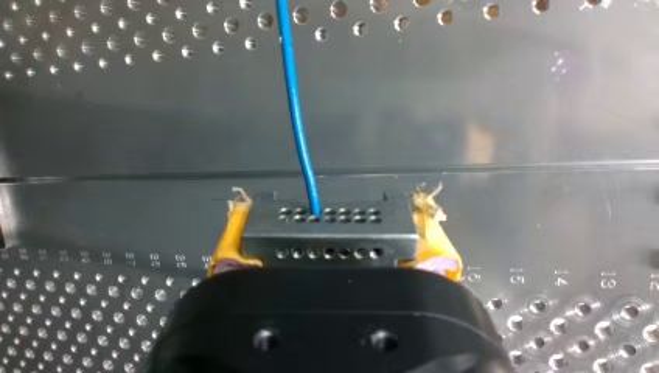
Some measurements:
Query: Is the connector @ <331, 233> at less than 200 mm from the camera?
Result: yes
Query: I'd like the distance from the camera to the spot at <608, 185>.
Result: Around 212 mm.
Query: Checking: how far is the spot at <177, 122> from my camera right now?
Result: 277 mm from the camera.
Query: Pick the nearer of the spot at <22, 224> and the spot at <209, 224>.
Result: The spot at <209, 224> is in front.
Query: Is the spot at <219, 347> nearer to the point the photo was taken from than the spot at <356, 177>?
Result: yes
